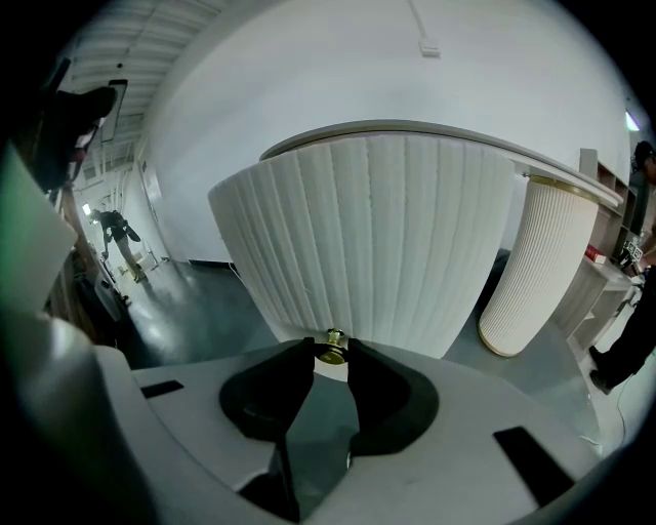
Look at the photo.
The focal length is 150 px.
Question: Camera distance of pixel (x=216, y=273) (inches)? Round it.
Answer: Roughly 60 in from the viewpoint.

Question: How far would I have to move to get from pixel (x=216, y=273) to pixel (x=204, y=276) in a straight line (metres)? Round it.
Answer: 0.19 m

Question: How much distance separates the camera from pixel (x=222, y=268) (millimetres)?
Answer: 1566 mm from the camera.

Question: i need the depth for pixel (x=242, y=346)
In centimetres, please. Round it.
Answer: Around 75 cm.

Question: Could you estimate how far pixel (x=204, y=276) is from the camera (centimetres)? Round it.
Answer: That's 151 cm.

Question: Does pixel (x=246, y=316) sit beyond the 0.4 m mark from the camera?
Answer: Yes

